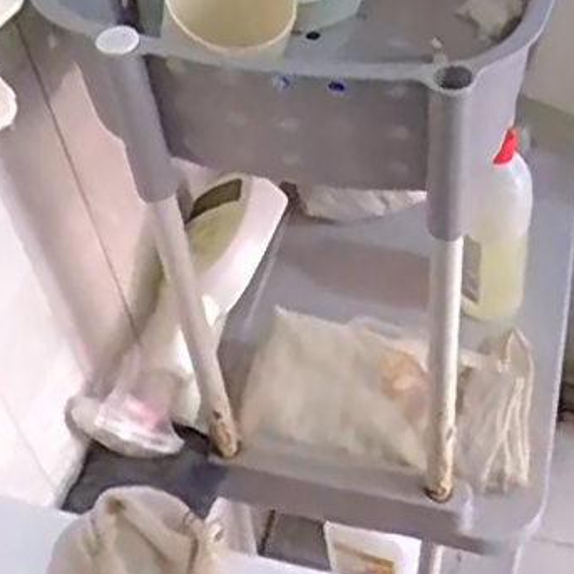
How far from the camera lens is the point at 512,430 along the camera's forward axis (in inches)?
32.69

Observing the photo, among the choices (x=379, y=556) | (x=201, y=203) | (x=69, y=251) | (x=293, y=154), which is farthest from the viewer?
(x=379, y=556)

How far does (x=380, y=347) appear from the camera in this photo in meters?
0.87

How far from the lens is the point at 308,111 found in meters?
0.53

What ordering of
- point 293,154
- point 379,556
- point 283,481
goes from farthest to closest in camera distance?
point 379,556
point 283,481
point 293,154

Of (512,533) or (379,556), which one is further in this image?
(379,556)

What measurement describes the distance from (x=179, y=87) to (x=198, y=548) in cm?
23.5

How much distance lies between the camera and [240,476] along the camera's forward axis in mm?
824

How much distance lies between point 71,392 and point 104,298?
7.3cm

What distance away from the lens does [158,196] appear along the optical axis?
23.33 inches

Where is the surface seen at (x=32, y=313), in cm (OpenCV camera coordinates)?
(-16.7, 1.7, 68.9)

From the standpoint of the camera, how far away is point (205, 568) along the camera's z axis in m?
0.51

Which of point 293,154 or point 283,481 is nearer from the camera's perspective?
point 293,154

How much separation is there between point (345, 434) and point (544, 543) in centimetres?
63.8

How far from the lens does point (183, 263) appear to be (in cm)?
66.1

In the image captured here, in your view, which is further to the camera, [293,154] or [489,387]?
[489,387]

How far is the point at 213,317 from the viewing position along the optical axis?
824 millimetres

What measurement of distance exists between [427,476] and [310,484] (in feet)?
0.30

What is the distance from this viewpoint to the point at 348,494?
81.3 cm

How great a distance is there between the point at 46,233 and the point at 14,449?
14.1 centimetres

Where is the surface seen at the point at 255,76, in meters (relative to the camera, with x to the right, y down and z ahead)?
(-0.016, -0.108, 0.520)

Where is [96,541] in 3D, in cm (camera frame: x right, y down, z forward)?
(-9.4, 12.6, 52.8)

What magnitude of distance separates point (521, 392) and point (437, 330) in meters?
0.25
